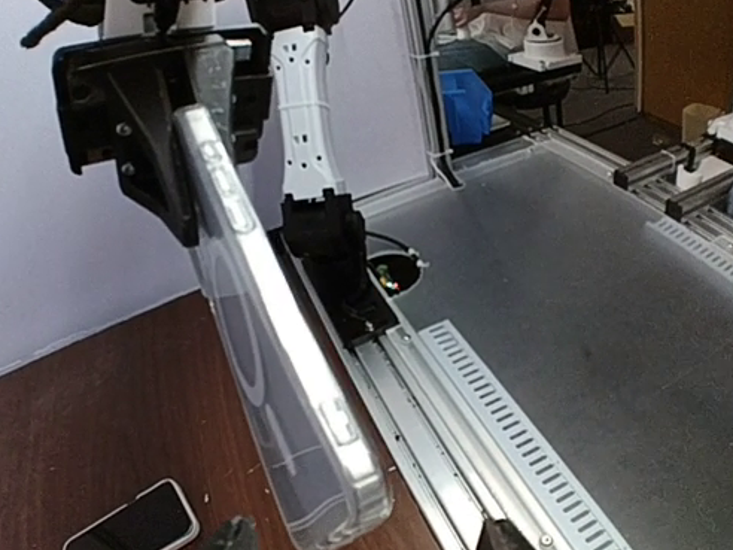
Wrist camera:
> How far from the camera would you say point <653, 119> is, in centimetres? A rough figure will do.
261 cm.
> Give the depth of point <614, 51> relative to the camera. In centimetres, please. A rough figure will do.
353 cm.
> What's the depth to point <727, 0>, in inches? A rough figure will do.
70 in.
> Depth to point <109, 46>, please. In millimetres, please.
175 mm.
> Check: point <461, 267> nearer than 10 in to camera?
No.
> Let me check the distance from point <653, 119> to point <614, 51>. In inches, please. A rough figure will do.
53 in.
